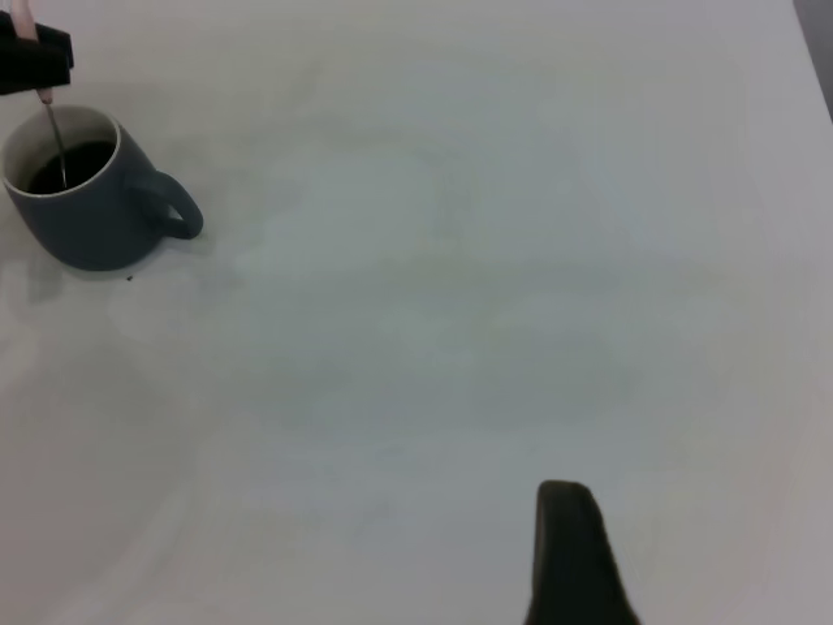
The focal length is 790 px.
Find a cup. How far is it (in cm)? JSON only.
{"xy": [85, 220], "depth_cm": 50.5}
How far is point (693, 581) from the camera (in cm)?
44.5
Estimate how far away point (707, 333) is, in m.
0.519
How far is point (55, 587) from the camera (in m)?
0.457
